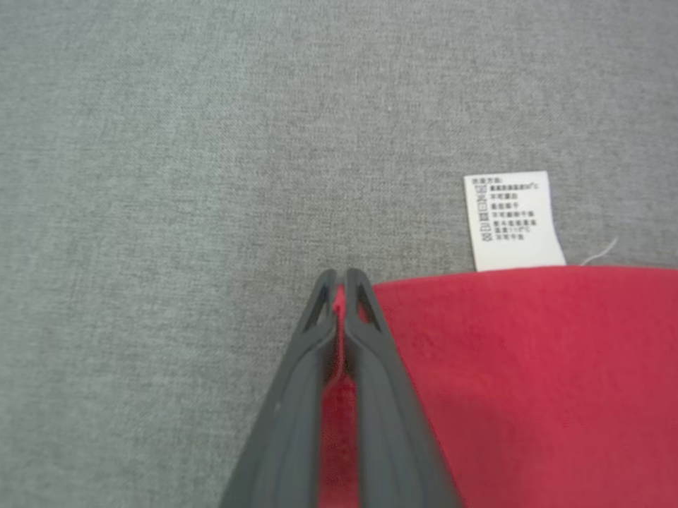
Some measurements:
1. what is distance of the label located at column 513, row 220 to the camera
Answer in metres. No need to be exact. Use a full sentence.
Looking through the camera, the label located at column 513, row 220 is about 0.10 metres away.
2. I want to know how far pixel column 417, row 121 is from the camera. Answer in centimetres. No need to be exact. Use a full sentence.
Relative to the camera, pixel column 417, row 121 sits at a depth of 11 centimetres.
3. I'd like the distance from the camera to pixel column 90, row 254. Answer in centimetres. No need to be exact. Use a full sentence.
Relative to the camera, pixel column 90, row 254 sits at a depth of 11 centimetres.
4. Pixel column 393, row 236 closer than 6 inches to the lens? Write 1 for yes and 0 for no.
1
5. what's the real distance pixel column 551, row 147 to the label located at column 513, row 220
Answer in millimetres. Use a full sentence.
Pixel column 551, row 147 and the label located at column 513, row 220 sit about 29 millimetres from each other.
